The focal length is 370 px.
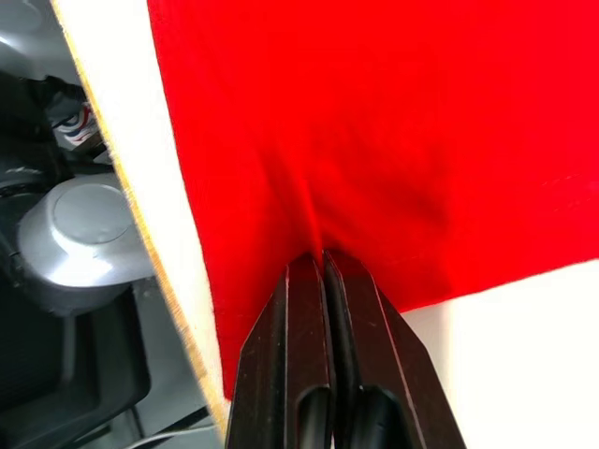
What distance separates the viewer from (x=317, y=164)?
9.7 centimetres

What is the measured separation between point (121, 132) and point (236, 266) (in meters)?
0.07

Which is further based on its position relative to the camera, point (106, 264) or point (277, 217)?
point (106, 264)

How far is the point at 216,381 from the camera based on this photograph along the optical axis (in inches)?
3.93

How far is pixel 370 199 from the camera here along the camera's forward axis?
0.308 ft

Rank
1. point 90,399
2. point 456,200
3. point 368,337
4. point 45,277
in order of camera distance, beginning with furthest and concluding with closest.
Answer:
point 90,399 → point 45,277 → point 456,200 → point 368,337

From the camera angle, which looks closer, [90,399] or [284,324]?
[284,324]

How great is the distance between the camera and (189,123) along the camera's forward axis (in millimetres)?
114

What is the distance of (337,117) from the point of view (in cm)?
9.8

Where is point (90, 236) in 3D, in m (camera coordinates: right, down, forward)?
(-0.151, 0.011, 0.264)

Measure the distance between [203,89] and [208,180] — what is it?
0.03m

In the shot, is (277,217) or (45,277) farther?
(45,277)

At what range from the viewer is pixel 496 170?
9.3 cm

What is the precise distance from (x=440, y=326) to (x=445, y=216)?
28mm

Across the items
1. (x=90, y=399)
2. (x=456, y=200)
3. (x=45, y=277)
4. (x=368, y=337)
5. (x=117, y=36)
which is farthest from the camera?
(x=90, y=399)

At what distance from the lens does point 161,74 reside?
12.8 cm

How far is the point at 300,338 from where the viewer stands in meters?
0.06

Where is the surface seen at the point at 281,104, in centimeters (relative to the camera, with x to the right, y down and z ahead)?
(-0.5, -3.2, 10.2)

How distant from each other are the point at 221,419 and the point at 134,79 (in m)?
0.12

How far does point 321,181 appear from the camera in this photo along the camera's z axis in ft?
0.32

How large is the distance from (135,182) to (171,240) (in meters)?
0.03

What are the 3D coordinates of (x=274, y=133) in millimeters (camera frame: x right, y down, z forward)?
(-7, -24, 101)
